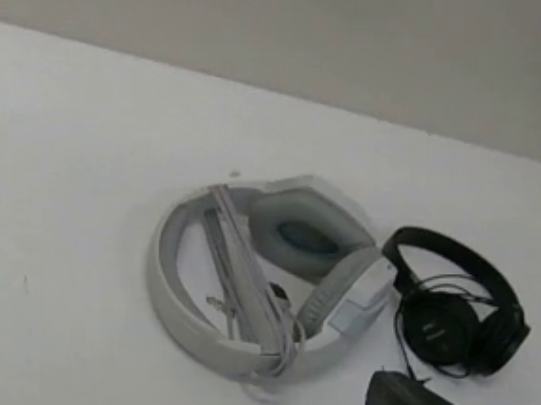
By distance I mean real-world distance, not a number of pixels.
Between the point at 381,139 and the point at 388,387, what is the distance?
820mm

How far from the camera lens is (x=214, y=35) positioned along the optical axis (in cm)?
82.2

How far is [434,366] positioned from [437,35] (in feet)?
1.200

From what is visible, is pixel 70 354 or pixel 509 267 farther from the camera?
pixel 509 267

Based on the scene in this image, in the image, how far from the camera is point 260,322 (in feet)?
2.104

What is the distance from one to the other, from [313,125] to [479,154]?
253 mm

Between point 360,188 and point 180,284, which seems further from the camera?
point 360,188

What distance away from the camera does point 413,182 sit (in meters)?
0.910

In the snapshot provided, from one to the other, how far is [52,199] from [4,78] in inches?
5.90

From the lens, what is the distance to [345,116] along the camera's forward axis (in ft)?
3.055

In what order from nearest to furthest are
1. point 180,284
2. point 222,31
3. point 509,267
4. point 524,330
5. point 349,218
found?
point 180,284, point 349,218, point 524,330, point 222,31, point 509,267

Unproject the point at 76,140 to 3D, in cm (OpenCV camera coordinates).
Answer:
(-18.7, -5.9, 71.3)

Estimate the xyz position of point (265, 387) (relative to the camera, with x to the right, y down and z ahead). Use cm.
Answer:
(-0.4, 15.9, 63.3)

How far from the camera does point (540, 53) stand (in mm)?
907

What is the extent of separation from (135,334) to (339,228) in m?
0.207

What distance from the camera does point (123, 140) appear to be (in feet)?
2.433

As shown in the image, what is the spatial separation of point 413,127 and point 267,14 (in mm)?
268

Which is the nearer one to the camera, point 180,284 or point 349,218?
point 180,284

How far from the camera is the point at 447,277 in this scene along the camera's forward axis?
32.42 inches

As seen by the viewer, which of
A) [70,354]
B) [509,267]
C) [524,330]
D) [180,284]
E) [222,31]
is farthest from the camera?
[509,267]

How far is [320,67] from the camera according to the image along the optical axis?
0.877 metres

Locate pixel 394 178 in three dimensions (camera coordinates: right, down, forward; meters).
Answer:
(0.142, -0.025, 0.898)

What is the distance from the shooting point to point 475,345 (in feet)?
2.349
